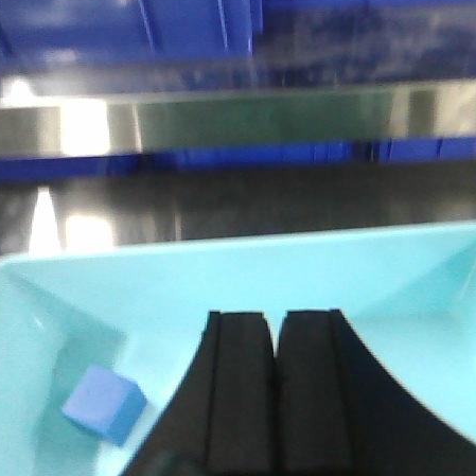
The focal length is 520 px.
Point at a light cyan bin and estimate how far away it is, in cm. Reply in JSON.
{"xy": [439, 298], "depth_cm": 37.6}
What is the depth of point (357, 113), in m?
0.440
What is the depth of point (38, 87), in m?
0.453
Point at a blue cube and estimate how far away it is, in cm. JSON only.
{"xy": [107, 402], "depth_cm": 32.4}
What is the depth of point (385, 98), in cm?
43.1
